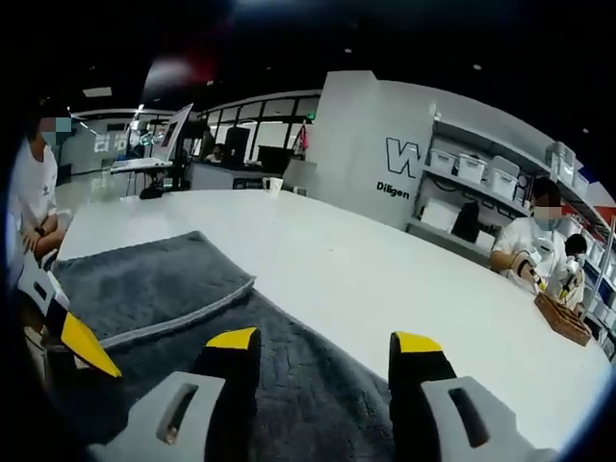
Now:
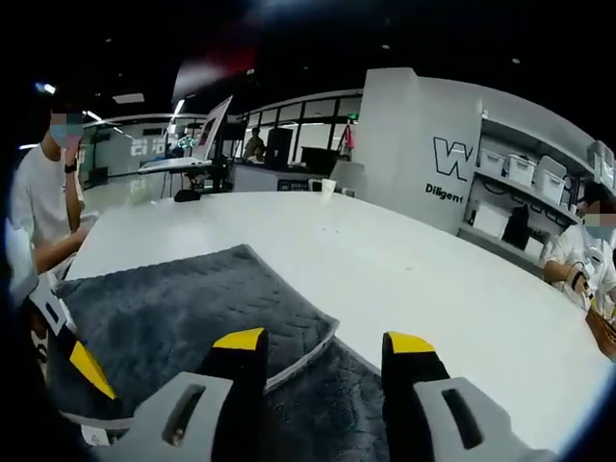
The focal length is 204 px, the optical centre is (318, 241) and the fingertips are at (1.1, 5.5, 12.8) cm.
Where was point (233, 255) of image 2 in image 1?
[188, 239]
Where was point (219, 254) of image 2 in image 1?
[178, 238]
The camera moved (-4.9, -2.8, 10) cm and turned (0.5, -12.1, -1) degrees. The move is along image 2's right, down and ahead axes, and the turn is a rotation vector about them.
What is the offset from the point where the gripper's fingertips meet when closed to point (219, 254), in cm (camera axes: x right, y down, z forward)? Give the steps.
In image 1: (178, 238)
Lens distortion: too large to triangulate
Depth ≈ 29.8 cm
Right of the camera ≈ -15.7 cm
Down from the camera ≈ 2.1 cm
Offset = (right, down, depth) - fingertips = (-15.7, 2.1, 29.8) - (1.1, 5.5, 12.8) = (-16.8, -3.4, 17.0) cm
Between the fingers? no
